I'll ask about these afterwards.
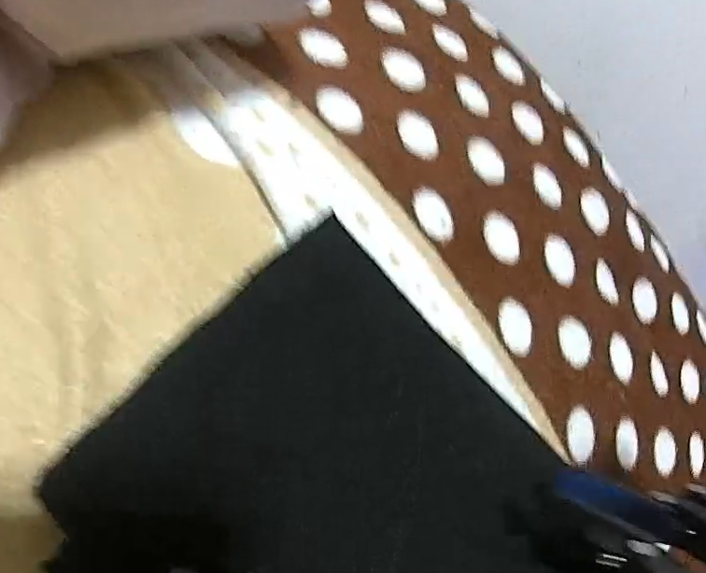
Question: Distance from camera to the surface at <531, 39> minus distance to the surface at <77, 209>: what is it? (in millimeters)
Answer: 757

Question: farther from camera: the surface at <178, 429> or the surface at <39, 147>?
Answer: surface at <39, 147>

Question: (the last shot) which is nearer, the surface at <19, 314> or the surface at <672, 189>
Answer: surface at <19, 314>

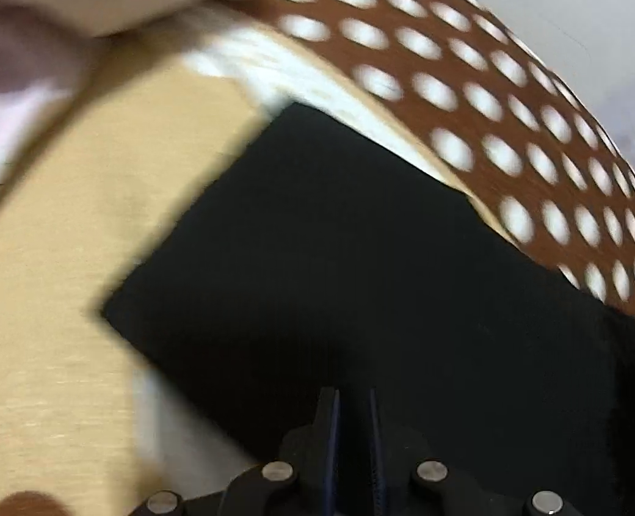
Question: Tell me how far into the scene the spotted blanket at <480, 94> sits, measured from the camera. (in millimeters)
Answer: 254

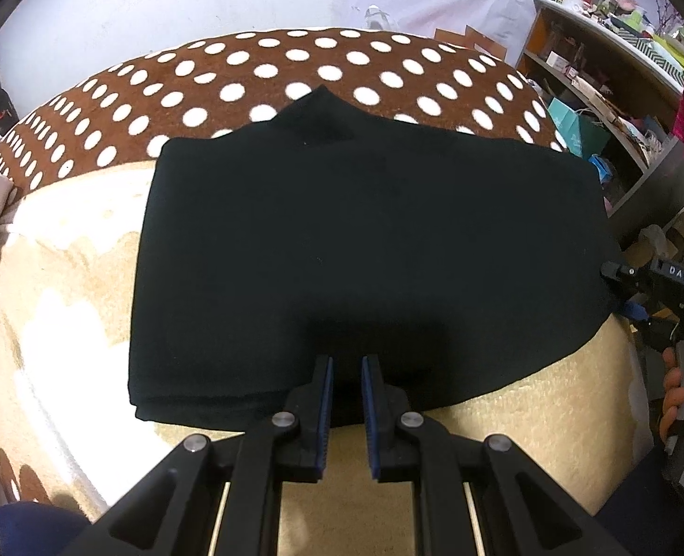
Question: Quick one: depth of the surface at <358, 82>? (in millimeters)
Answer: 240

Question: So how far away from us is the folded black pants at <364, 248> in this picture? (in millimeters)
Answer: 167

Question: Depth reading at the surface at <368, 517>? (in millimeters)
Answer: 114

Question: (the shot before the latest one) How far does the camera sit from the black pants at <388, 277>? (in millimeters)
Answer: 186

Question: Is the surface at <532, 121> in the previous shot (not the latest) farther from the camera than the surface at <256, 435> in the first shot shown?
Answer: yes

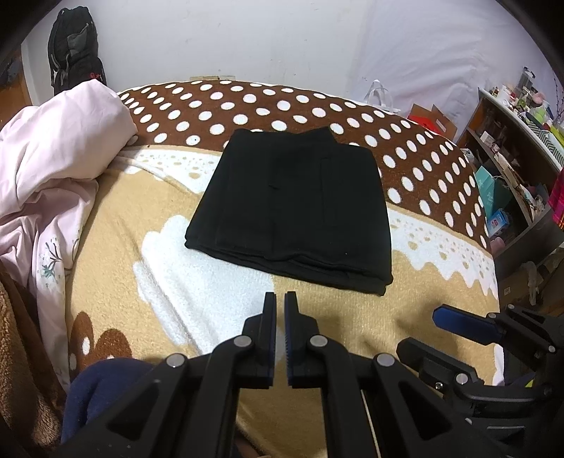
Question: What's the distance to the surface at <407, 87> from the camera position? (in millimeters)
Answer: 702

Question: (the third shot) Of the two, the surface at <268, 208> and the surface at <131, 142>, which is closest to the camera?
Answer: surface at <268, 208>

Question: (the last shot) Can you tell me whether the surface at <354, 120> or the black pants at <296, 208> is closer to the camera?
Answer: black pants at <296, 208>

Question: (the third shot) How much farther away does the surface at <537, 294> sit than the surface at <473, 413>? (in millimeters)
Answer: 25

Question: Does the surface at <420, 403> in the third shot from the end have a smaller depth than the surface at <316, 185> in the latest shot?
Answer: yes

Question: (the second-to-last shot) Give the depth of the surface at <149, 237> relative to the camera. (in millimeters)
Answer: 158

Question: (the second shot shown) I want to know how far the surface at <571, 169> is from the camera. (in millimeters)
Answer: 264

